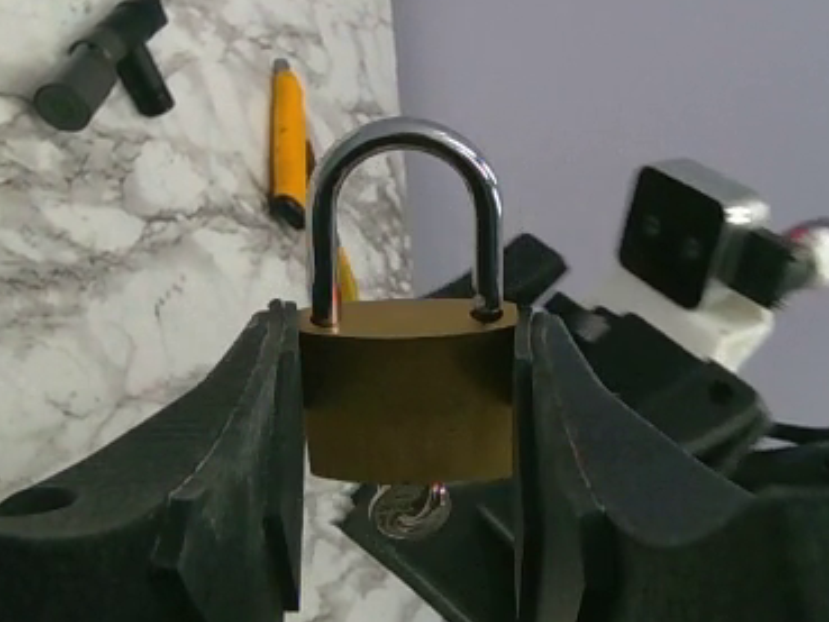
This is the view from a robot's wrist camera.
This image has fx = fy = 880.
The estimated width of the padlock near (407, 380) is 31 mm.
